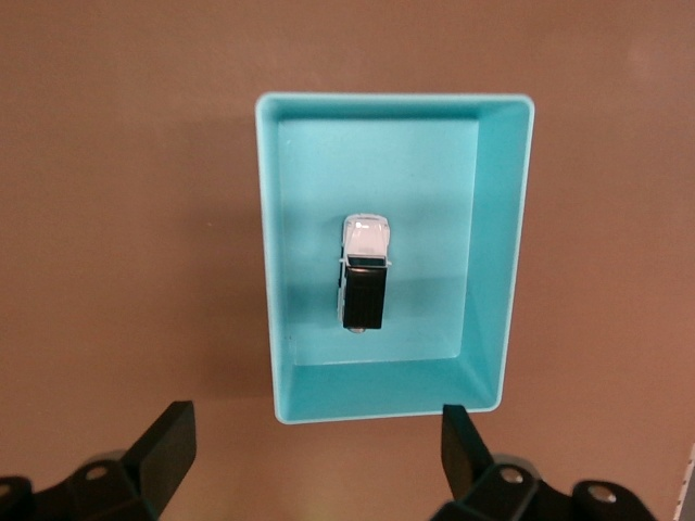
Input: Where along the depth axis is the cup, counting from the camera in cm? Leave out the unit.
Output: no cup visible
